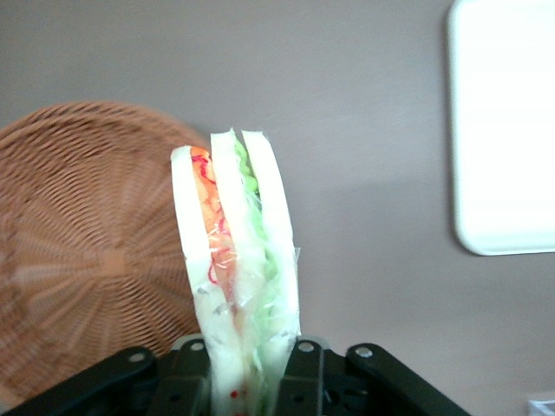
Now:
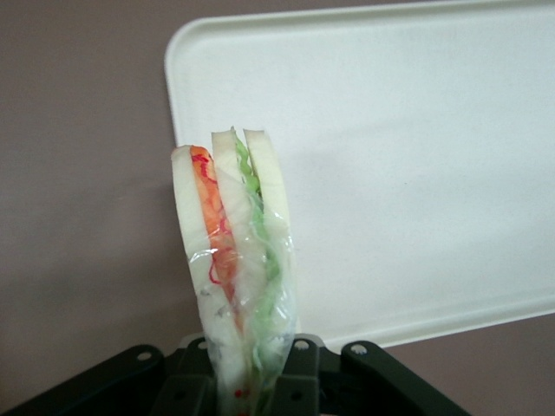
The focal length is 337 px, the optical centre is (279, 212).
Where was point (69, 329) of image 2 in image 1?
[354, 204]
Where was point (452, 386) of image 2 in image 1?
out of view
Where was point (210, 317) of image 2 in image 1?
moved
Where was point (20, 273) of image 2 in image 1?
[327, 158]
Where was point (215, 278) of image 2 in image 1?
moved
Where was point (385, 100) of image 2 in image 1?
out of view
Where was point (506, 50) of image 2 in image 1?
out of view
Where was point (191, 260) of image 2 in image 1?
moved
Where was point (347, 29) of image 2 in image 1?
out of view
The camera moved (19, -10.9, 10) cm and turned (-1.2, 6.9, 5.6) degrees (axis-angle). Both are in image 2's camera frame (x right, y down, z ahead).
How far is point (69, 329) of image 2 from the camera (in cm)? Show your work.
In image 1: (354, 204)
Lens distortion: small
With the camera's turn undone = (354, 204) rotated by (1.2, -6.9, -5.6) degrees = (311, 192)
Disparity in x = 311 − 69 = 242 px
Pixels from centre = 311 − 279 = 32 px
Depth = (focal length × move right − pixels from centre × move ahead) ÷ disparity = (337 × 19 − 32 × 10) ÷ 242 = (6403 − 320) ÷ 242 = 6083 ÷ 242 = 25.1 cm
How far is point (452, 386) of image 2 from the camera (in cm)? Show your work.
In image 1: out of view, so can't triangulate
Estimated depth ≈ 29.5 cm
